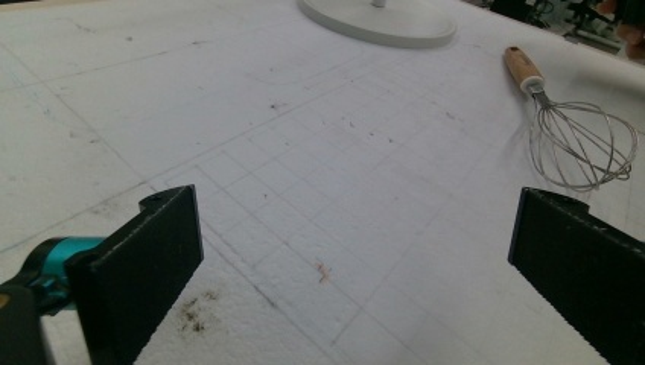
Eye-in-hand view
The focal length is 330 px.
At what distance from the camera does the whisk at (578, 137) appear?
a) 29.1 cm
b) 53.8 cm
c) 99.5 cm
a
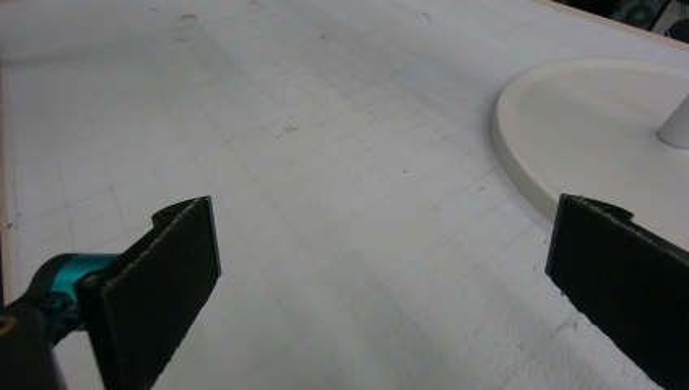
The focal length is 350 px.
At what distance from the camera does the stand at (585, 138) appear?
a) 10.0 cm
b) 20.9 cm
b
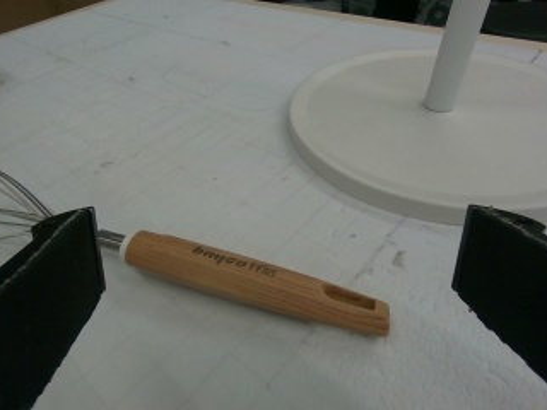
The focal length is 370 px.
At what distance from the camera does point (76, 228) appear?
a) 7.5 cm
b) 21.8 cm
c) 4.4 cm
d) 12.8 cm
a
